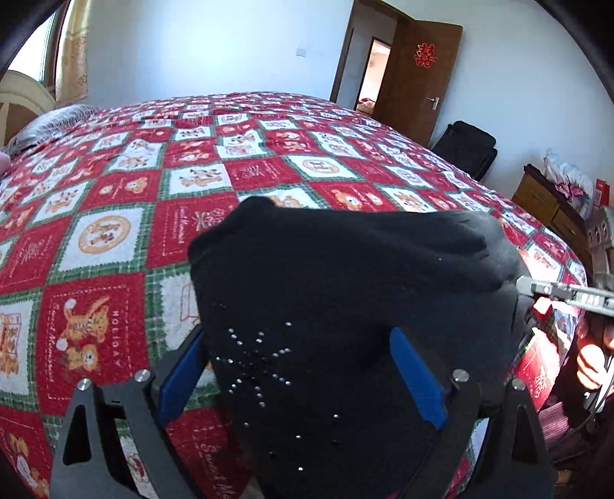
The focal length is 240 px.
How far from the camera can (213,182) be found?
24.5cm

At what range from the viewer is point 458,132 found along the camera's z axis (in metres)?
1.652

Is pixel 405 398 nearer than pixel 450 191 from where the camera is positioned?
Yes

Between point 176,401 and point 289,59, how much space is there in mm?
2572

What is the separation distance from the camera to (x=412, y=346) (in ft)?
0.293

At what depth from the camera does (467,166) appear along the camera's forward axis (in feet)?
5.139

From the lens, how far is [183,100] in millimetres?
756

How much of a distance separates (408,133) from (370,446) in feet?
9.432

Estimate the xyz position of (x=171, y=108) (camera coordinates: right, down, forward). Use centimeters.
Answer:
(-43.9, -52.4, 59.0)

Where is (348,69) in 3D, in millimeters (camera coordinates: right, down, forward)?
(872, -3436, 3094)

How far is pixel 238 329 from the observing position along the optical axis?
0.359 feet

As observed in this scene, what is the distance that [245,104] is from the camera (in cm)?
70.6

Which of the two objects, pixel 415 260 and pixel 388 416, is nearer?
pixel 388 416

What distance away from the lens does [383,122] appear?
245.7 centimetres

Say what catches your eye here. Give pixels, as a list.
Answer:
- pants (345, 307)

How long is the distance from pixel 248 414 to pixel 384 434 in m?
0.063

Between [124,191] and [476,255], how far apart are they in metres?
0.358

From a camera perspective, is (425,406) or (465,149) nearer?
(425,406)
